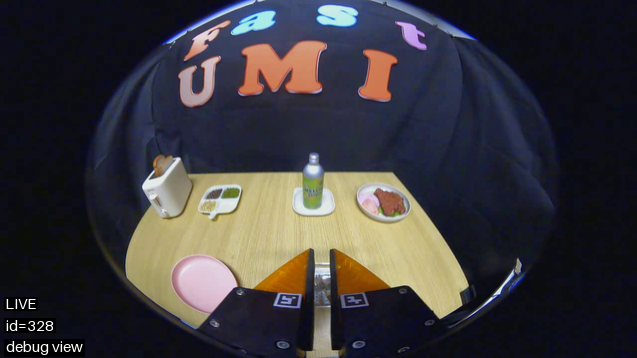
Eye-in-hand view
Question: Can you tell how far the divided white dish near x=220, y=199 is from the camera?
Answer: 0.508 m

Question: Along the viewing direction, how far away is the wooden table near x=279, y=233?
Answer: 0.430 m

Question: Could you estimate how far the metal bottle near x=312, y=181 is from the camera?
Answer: 0.452 m

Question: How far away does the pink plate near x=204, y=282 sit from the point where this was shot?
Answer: 0.240 m

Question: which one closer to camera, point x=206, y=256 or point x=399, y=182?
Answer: point x=206, y=256

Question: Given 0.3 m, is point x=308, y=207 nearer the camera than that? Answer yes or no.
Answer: no

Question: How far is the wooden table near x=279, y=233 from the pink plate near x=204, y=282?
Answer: 0.275 m

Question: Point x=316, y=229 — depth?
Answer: 0.454 m

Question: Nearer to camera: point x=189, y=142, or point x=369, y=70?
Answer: point x=369, y=70

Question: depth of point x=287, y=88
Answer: 0.538 m

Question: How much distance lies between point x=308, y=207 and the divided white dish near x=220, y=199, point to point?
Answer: 0.328 m

